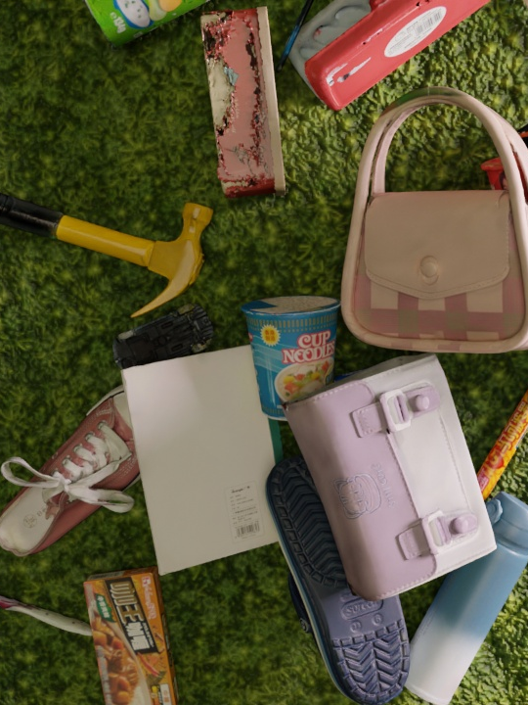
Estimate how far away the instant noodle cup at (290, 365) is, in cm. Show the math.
Edges: (285, 296), (285, 419)
Physical size ~ 12.1 cm
Size in the image = 419 - 296 = 123 px
Focal length ~ 900 px
Depth = focal length * physical size / size in the image = 900 * 12.1 / 123 = 88.5 cm
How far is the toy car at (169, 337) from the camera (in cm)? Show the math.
Edges: (114, 360), (211, 321)
Physical size ~ 10.6 cm
Size in the image = sqrt((211 - 114)**2 + (360 - 321)**2) = 105 px
Depth = focal length * physical size / size in the image = 900 * 10.6 / 105 = 90.9 cm
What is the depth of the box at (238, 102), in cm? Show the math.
Edges: (232, 9), (253, 196)
Physical size ~ 17.9 cm
Size in the image = sqrt((253 - 232)**2 + (196 - 9)**2) = 188 px
Depth = focal length * physical size / size in the image = 900 * 17.9 / 188 = 85.7 cm
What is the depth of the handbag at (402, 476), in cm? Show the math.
Edges: (357, 371), (434, 578)
Physical size ~ 20.5 cm
Size in the image = sqrt((434 - 357)**2 + (578 - 371)**2) = 221 px
Depth = focal length * physical size / size in the image = 900 * 20.5 / 221 = 83.5 cm
